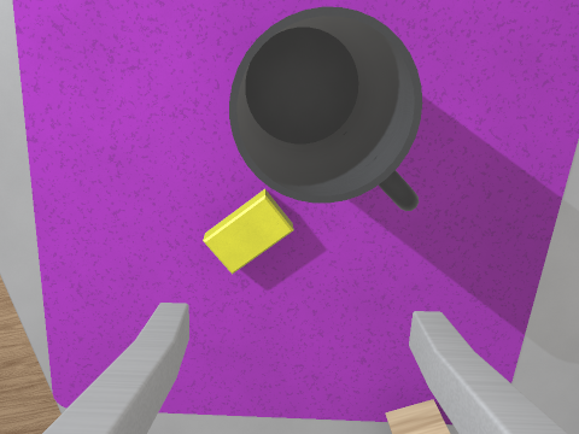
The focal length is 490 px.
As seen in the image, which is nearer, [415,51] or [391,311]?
[415,51]

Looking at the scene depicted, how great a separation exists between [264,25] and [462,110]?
0.426 feet

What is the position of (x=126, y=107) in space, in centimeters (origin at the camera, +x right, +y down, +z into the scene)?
(-9.9, -6.6, 29.0)

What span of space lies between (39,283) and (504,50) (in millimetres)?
332

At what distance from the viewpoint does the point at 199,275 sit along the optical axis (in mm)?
329

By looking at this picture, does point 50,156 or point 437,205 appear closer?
point 50,156

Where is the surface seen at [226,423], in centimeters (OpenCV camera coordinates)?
(-4.9, 15.9, 37.3)

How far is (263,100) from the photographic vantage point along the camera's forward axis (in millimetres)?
290

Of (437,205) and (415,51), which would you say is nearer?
(415,51)

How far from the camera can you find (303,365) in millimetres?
358

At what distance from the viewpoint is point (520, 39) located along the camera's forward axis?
29.1 cm

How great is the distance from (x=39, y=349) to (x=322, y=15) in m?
0.305

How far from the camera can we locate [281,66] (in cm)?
28.4

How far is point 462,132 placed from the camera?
0.307m

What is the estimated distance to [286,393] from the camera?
1.200ft

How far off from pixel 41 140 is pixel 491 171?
0.283 meters

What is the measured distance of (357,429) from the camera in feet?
1.252
